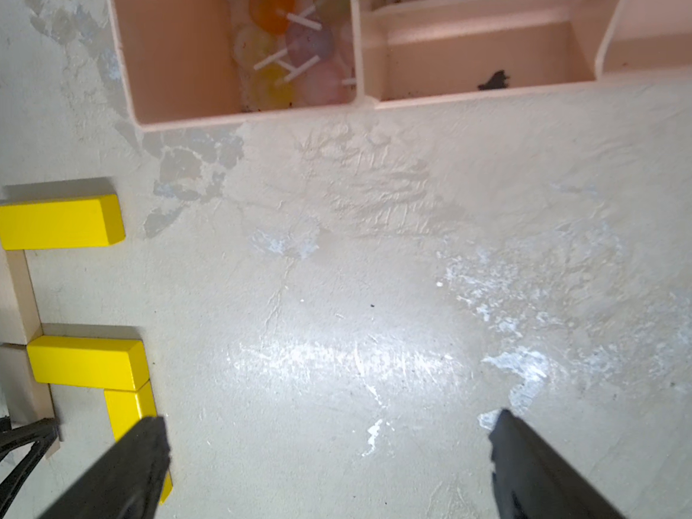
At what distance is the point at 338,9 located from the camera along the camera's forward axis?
18.3 cm

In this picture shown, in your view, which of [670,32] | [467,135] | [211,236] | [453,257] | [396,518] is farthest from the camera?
[396,518]

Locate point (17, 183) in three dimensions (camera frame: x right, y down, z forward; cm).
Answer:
(-23.6, -5.1, 27.1)

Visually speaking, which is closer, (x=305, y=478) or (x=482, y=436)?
(x=482, y=436)

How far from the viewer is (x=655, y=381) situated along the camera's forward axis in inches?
8.82

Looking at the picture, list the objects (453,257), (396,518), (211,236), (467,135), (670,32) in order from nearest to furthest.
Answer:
(670,32)
(467,135)
(453,257)
(211,236)
(396,518)

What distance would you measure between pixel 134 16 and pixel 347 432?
0.811 feet

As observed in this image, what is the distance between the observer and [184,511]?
330mm

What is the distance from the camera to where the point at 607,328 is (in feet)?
0.722

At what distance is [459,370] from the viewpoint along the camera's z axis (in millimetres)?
245

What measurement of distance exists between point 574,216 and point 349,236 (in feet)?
0.384

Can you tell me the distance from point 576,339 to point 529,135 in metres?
0.106

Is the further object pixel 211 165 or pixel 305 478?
pixel 305 478

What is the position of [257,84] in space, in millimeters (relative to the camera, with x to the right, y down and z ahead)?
(-47, -88, 204)

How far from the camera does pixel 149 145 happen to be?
24.1cm

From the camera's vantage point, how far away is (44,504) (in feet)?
1.209

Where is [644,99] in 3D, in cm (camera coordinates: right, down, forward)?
(13.7, -6.9, 18.5)

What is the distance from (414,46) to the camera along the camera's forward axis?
18.0cm

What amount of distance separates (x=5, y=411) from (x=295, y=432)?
10.66 inches

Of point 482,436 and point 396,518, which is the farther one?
point 396,518

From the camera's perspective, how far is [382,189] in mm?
221

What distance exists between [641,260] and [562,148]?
0.066 m

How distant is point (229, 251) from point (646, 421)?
0.834 feet
